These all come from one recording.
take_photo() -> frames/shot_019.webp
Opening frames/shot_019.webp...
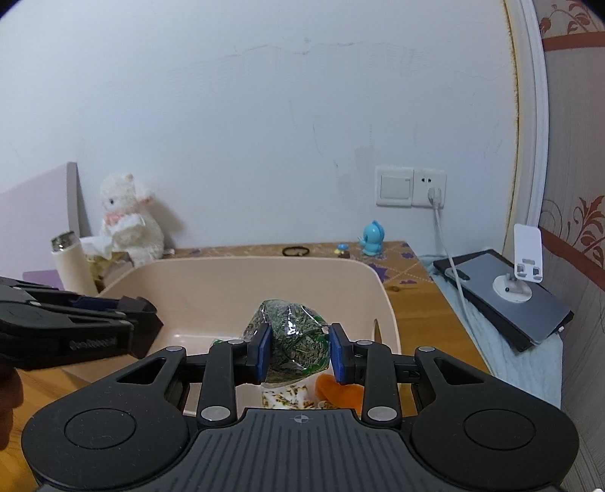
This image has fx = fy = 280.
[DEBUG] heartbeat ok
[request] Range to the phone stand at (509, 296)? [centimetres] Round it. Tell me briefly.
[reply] Its depth is about 46 cm.
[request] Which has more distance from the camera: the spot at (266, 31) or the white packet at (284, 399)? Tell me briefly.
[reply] It would be the spot at (266, 31).
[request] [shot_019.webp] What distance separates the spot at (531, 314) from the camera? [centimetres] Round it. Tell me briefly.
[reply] Roughly 41 cm from the viewpoint.
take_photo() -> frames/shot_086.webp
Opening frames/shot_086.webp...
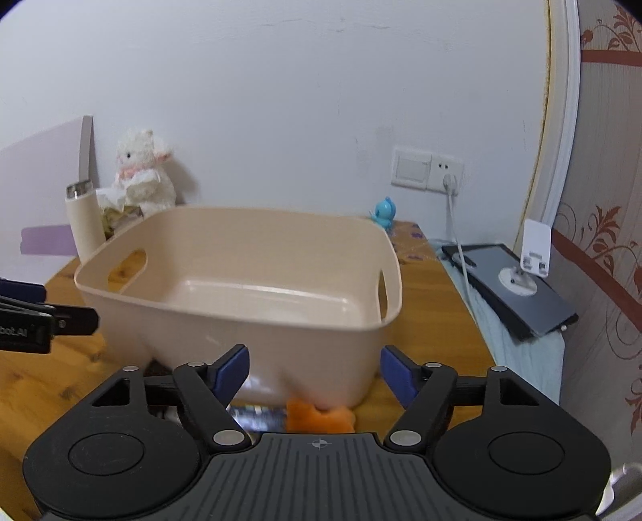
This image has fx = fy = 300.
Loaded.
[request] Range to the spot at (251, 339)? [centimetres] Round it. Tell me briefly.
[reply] The depth is 19 cm.
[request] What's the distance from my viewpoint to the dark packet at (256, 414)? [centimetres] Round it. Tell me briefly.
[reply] 23 cm from the camera.
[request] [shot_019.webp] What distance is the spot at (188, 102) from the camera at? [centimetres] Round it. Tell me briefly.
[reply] Close to 51 cm.
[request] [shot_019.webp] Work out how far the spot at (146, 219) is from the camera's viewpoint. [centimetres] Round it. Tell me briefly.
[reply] 57 cm, roughly.
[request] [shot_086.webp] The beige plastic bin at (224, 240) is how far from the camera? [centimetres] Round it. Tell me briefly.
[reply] It's about 38 cm away.
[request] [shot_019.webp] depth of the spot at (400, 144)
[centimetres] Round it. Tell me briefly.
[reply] Estimated at 55 cm.
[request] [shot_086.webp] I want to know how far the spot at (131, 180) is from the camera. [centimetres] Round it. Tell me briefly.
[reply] Somewhere near 51 cm.
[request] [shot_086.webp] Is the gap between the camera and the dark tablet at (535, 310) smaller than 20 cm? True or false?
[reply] False.
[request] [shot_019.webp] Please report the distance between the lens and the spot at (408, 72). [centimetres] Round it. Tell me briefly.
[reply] I'd say 48 cm.
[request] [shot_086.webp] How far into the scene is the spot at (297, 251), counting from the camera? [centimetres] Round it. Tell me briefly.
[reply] Looks like 38 cm.
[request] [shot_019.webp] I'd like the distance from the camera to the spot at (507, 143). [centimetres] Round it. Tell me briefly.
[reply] About 53 cm from the camera.
